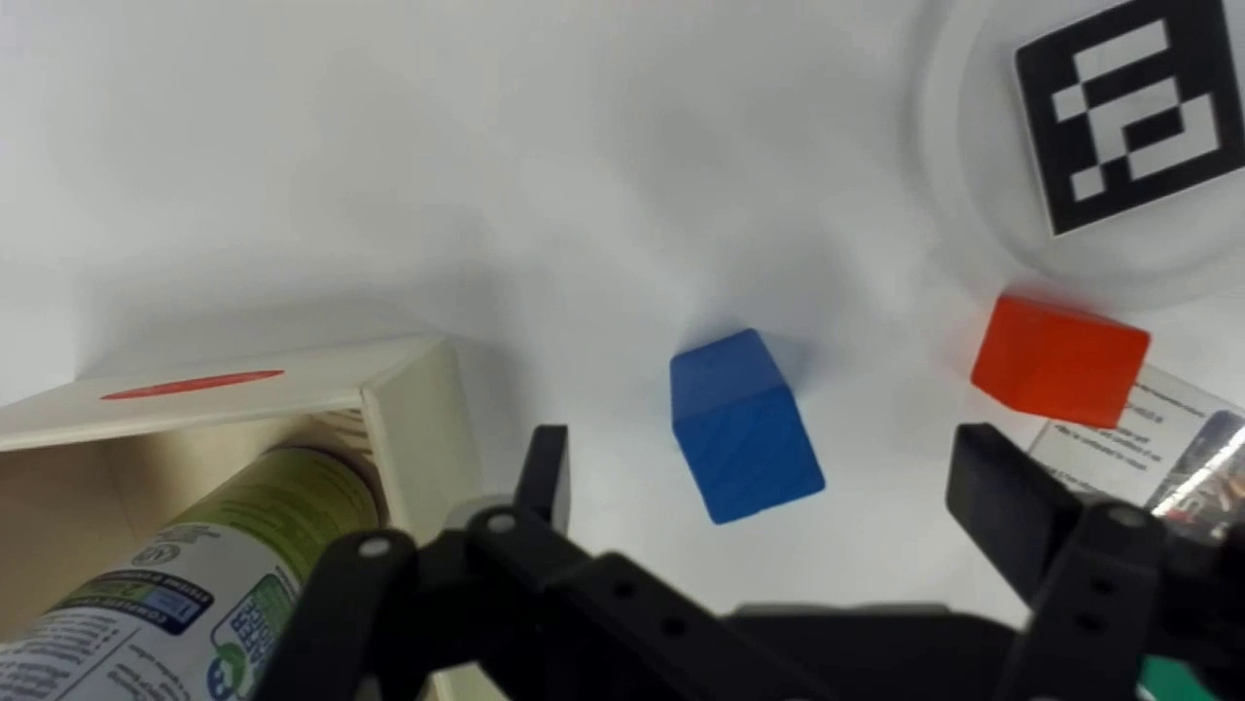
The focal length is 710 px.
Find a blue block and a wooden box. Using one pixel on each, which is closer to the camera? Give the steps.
Blue block: at (746, 449), depth ≈ 17.6 cm
Wooden box: at (423, 439), depth ≈ 20.6 cm
Comparison: 17.6 < 20.6
Answer: blue block
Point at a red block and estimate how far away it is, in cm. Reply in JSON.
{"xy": [1060, 360], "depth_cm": 19.3}
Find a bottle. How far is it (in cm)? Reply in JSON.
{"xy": [224, 575], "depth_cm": 17.5}
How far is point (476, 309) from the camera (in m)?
0.232
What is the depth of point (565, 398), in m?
0.239
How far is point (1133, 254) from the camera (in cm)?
21.3
